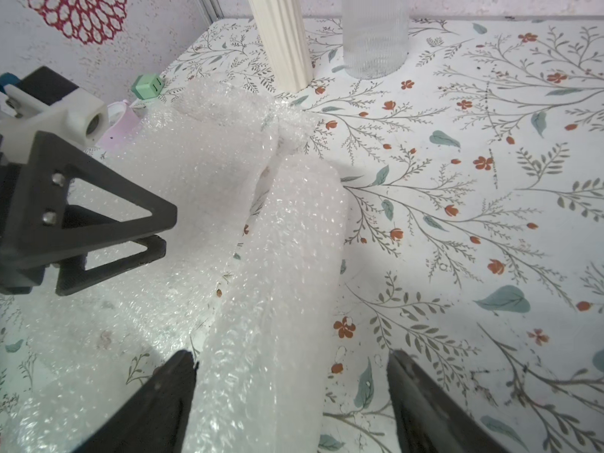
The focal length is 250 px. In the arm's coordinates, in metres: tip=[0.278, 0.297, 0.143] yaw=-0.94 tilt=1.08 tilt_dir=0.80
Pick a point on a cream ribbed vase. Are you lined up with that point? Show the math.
Cream ribbed vase: pixel (290, 82)
Where the gripper would land if it went straight down: (339, 386)
Offset right in the picture: about -0.035 m
Offset up in the picture: about 0.361 m
Picture right, in the arm's axes = (cos(yaw), sin(yaw)) = (cos(-0.94), sin(-0.94)) = (0.590, -0.808)
Picture up, in the arm's axes = (-sin(yaw), cos(yaw)) = (0.808, 0.590)
Move = offset right * picture right + offset up * picture up = -0.035 * (0.590, -0.808) + 0.361 * (0.808, 0.590) = (0.271, 0.241) m
Goal = tip + move = (0.278, 0.297) + (0.271, 0.241) = (0.549, 0.538) m
Distance to move = sqrt(0.271^2 + 0.241^2) = 0.363 m
Lined up (within 0.02 m)? 0.363 >= 0.02, so no
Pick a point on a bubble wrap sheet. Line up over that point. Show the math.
Bubble wrap sheet: pixel (199, 161)
Where the gripper would land if it went straight down: (339, 386)
Offset right in the picture: about -0.177 m
Offset up in the picture: about 0.263 m
Picture right, in the arm's axes = (cos(yaw), sin(yaw)) = (cos(-0.94), sin(-0.94)) = (0.590, -0.808)
Picture up, in the arm's axes = (-sin(yaw), cos(yaw)) = (0.808, 0.590)
Move = offset right * picture right + offset up * picture up = -0.177 * (0.590, -0.808) + 0.263 * (0.808, 0.590) = (0.108, 0.298) m
Goal = tip + move = (0.278, 0.297) + (0.108, 0.298) = (0.386, 0.595) m
Distance to move = sqrt(0.108^2 + 0.298^2) = 0.317 m
Already lined up (within 0.02 m)? 0.317 >= 0.02, so no
